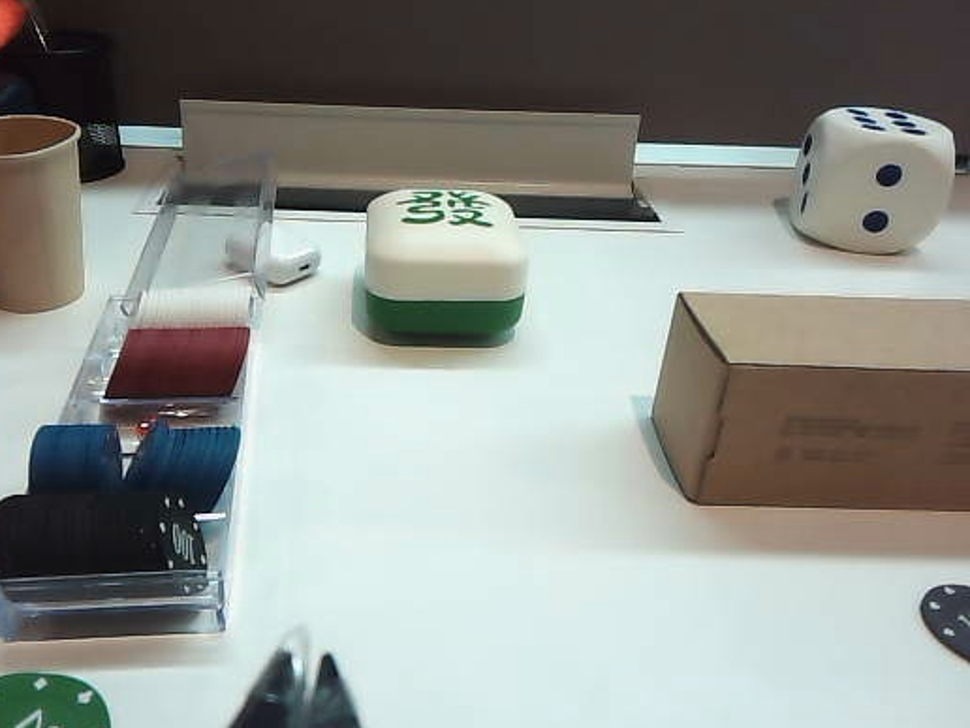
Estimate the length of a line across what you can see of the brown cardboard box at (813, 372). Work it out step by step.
True span ≈ 8.8 cm
Edge pixels: (810, 504), (815, 297)
Span in pixels = √((815 − 810)² + (504 − 297)²) = 207 px
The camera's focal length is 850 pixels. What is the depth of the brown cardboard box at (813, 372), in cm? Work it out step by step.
Depth = focal length × true span ÷ span in pixels = 850 × 8.8 ÷ 207 = 36.1 cm
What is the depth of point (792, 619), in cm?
30.3
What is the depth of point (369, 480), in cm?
36.3
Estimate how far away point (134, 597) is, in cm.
28.1
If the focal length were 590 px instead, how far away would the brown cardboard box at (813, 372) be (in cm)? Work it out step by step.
Depth = focal length × true span ÷ span in pixels = 590 × 8.8 ÷ 207 = 25.1 cm
